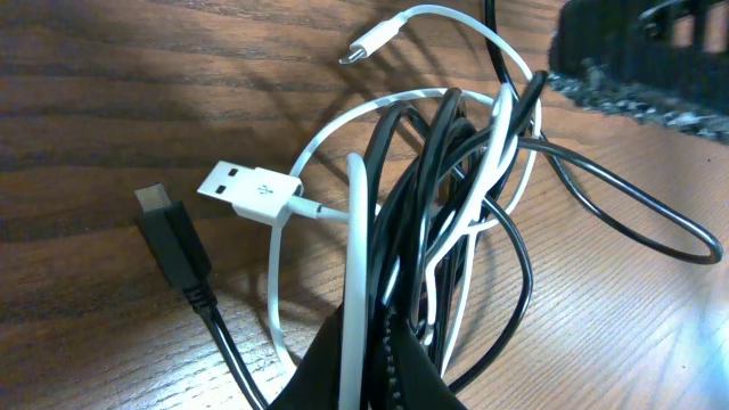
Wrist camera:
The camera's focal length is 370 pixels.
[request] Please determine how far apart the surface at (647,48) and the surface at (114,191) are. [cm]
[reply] 12.4
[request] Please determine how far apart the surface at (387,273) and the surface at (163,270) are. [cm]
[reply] 6.1
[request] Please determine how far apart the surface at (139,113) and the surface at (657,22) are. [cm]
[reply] 12.3
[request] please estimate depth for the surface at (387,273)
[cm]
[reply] 8.7
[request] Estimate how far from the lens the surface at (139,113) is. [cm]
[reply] 9.9
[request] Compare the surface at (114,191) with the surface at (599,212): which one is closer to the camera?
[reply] surface at (114,191)
